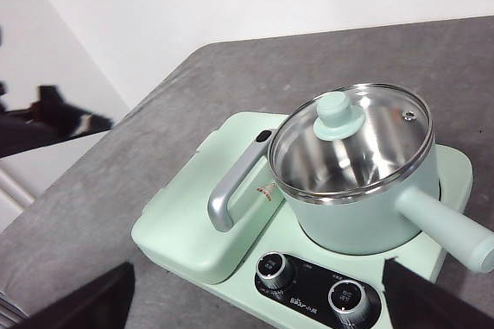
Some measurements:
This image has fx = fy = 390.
Taking the chrome handle at (218, 205) as reference, does the lid at (357, 138) lie to the right or left of it in the picture?
Answer:
right
Given the chrome handle at (218, 205), is the lid at (357, 138) down or up from it in the picture?
Answer:
up
